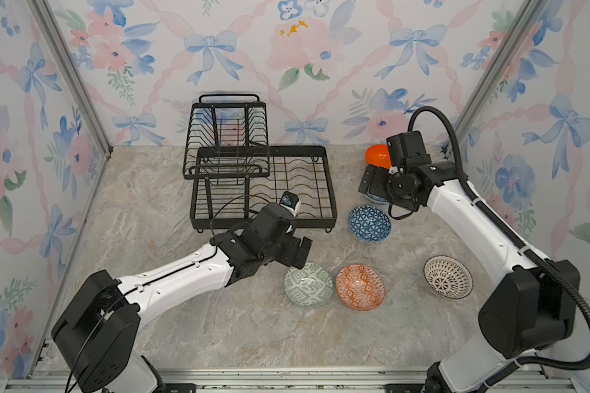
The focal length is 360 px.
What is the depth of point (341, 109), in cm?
114.3
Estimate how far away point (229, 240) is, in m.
0.619
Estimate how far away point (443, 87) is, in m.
1.077
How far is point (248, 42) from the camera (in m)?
0.966
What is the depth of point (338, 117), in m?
1.166
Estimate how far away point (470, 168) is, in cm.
115.6
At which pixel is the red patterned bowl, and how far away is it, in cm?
(360, 288), 90.4 cm
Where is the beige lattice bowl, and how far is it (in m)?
(442, 274), 0.924 m
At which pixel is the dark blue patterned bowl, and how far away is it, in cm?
(368, 224), 102.2 cm
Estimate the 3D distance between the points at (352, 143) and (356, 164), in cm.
8.5
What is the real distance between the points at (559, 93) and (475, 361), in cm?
65.1
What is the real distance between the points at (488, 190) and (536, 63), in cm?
36.3
